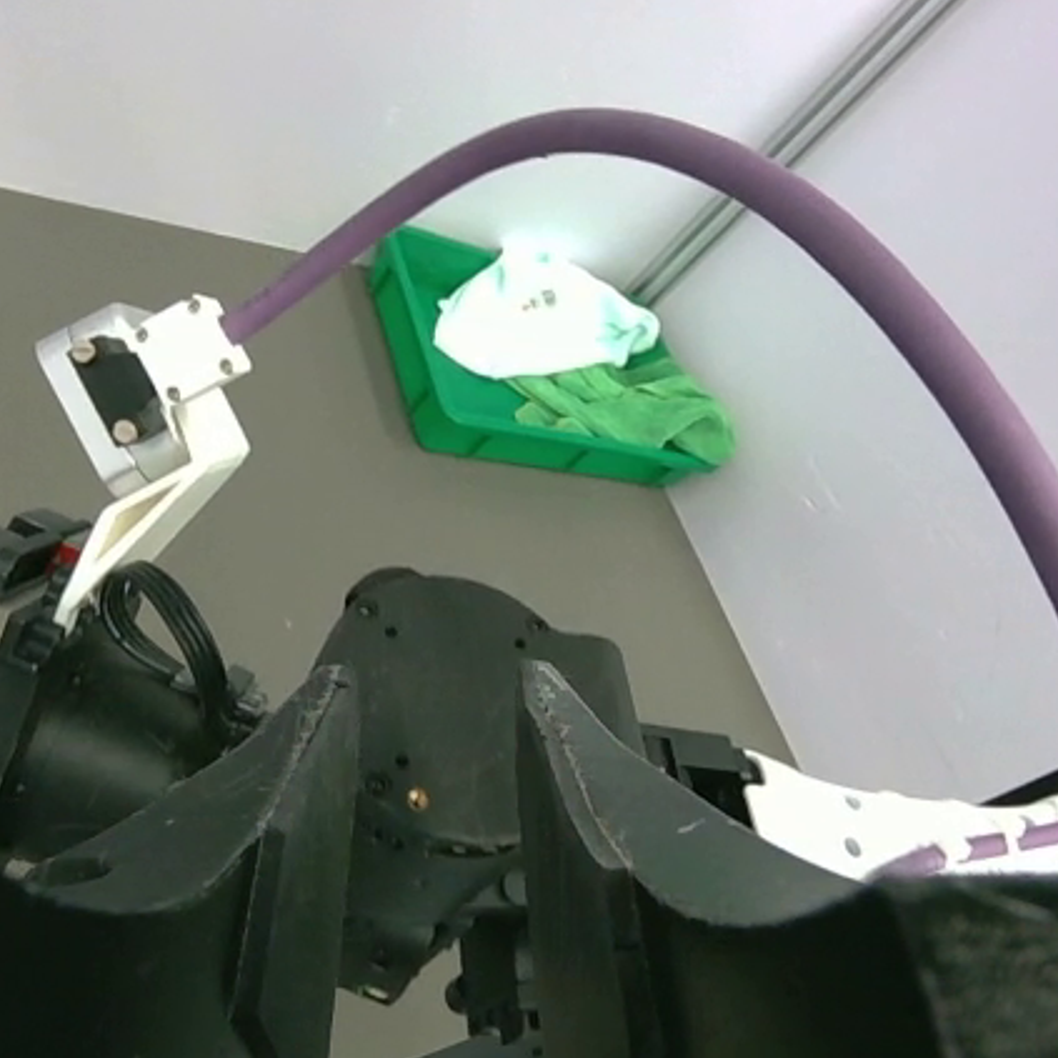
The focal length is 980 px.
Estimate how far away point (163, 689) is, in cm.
24.4
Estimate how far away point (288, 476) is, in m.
0.79
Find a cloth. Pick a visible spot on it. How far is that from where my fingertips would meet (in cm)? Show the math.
Where the fingertips would meet: pixel (434, 685), depth ≈ 14.9 cm
Cloth: pixel (534, 313), depth ≈ 105.8 cm
Ahead = object depth − fingertip depth = 105.8 − 14.9 = 90.9 cm
Right of the fingertips ≈ 11.4 cm
Down from the fingertips ≈ -28.5 cm
Straight-line distance = √(ahead² + right² + down²) = √(90.9² + 11.4² + (-28.5)²) = 95.9 cm
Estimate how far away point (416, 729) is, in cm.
18.3
